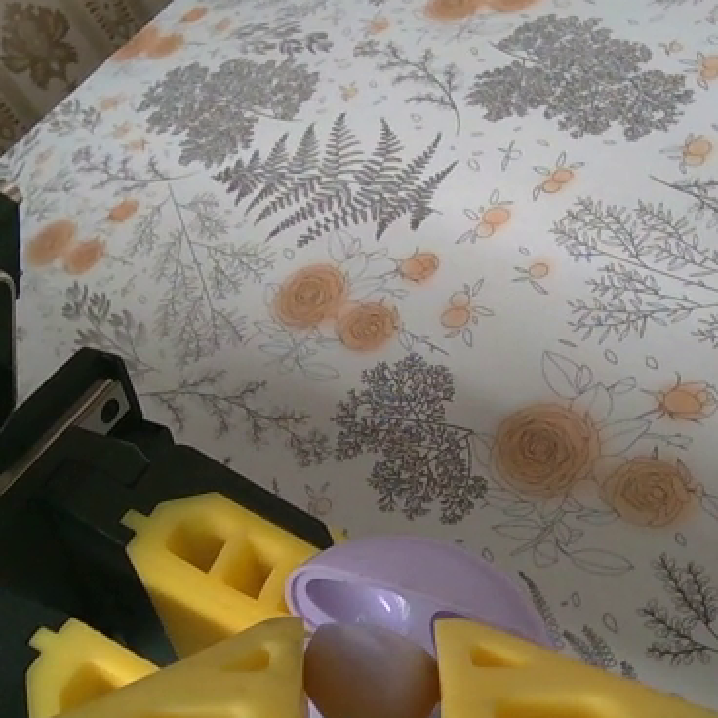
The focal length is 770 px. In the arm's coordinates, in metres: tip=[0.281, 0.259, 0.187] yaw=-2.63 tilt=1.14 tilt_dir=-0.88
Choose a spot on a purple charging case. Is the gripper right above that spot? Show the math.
Purple charging case: at (400, 584)
Where the gripper would land: (370, 658)
Offset right in the picture ≈ -0.002 m
Offset up in the picture ≈ 0.018 m
Picture right, in the arm's axes = (cos(yaw), sin(yaw)) = (cos(-2.63), sin(-2.63)) = (-0.872, -0.490)
Picture up, in the arm's axes = (-sin(yaw), cos(yaw)) = (0.490, -0.872)
Move = offset right * picture right + offset up * picture up = -0.002 * (-0.872, -0.490) + 0.018 * (0.490, -0.872) = (0.011, -0.015) m
New position = tip + move = (0.281, 0.259) + (0.011, -0.015) = (0.292, 0.244) m
Length of the move = sqrt(0.011^2 + (-0.015)^2) = 0.019 m
Lined up (within 0.02 m)? 0.019 < 0.02, so yes
